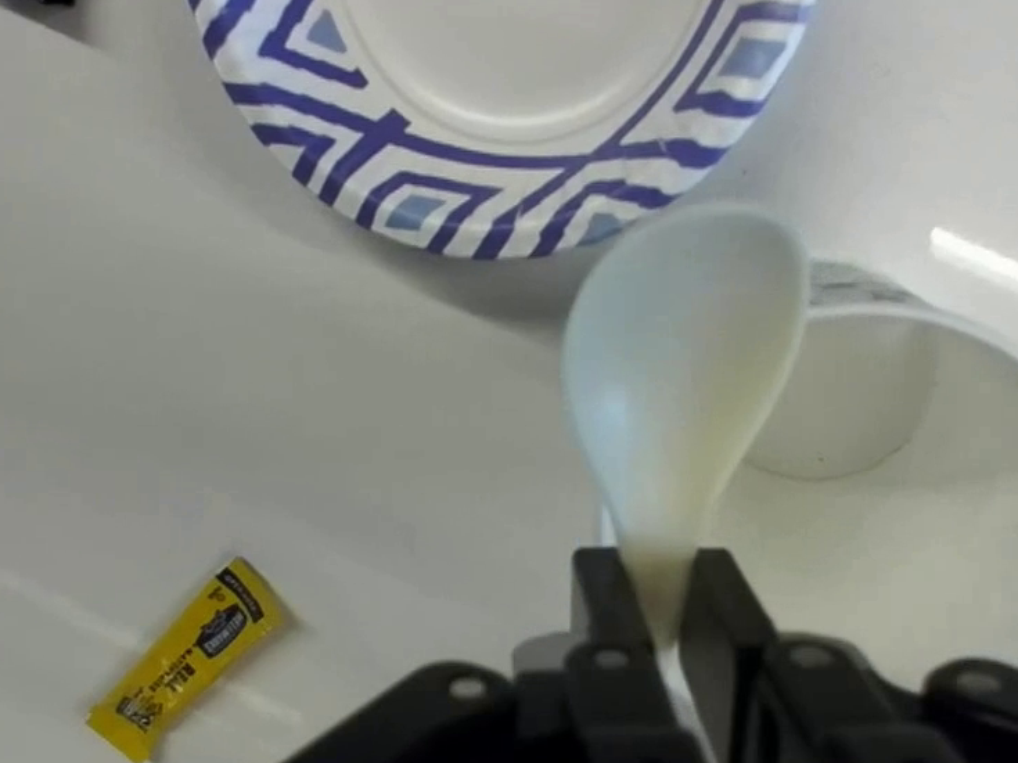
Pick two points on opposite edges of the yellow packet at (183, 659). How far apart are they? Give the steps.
Actual size ≈ 2.5 cm
Opposite edges: (161, 637), (209, 685)
Size in the image = √((209 - 161)² + (685 - 637)²) = 68 px
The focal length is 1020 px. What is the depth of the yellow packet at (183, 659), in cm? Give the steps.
Distance = focal length × actual size / size in the image = 1020 × 2.5 / 68 = 37.5 cm
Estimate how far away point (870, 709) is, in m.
0.12
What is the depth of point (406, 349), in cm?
30.8
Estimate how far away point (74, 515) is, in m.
0.37
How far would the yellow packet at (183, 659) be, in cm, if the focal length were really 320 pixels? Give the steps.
Distance = focal length × actual size / size in the image = 320 × 2.5 / 68 = 11.8 cm
